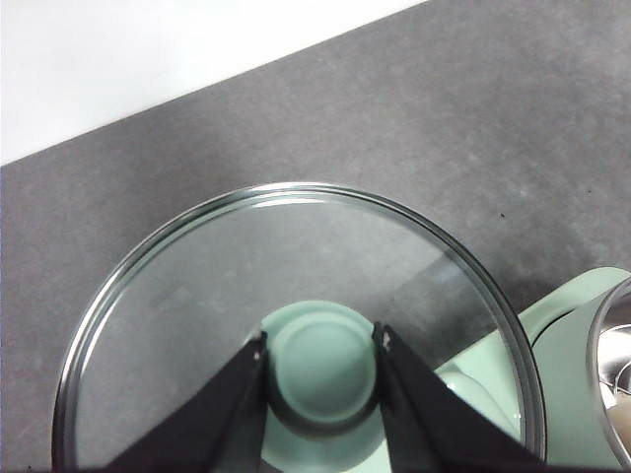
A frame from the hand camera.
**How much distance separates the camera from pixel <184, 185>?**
440 mm

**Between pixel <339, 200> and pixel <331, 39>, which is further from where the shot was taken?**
pixel <331, 39>

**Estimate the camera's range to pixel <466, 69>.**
534 mm

